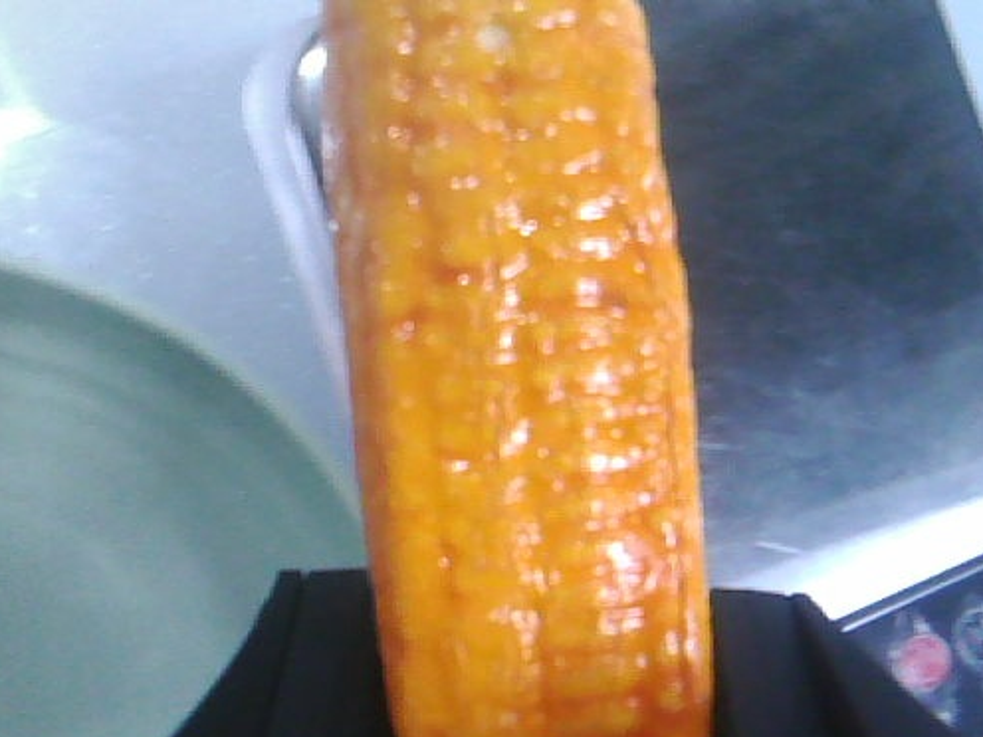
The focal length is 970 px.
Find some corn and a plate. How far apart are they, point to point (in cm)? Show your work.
Corn: pixel (522, 434), depth ≈ 9.0 cm
Plate: pixel (92, 597), depth ≈ 18.6 cm
Difference in the image plane ≈ 9.0 cm
Depth difference = 18.6 - 9.0 = 9.6 cm
Straight-line distance = √(difference in the image plane² + depth difference²) = √(9.0² + 9.6²) = 13.2 cm
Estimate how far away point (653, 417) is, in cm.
9.4
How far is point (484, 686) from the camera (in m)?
0.088
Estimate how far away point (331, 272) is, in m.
0.198
